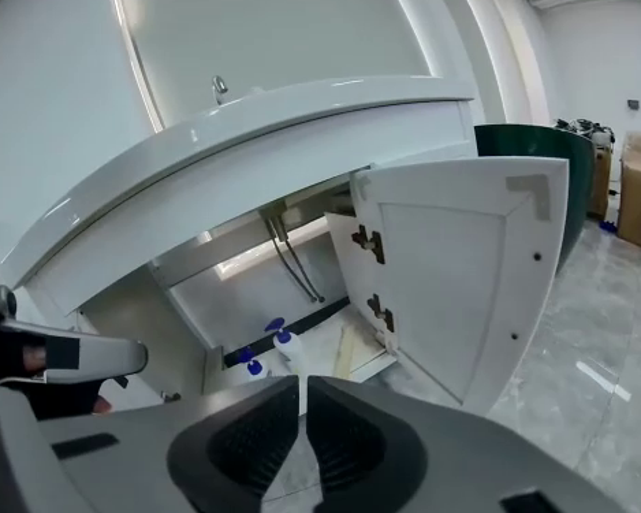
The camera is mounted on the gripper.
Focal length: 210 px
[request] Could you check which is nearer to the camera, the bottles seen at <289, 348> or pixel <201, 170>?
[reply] pixel <201, 170>
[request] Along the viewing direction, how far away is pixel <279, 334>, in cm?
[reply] 45.3 cm
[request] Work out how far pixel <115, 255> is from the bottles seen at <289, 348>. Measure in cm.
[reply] 37.7 cm
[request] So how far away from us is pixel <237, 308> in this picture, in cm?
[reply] 79.1 cm
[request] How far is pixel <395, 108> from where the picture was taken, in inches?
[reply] 12.7 in
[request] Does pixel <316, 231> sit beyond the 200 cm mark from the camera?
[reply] no
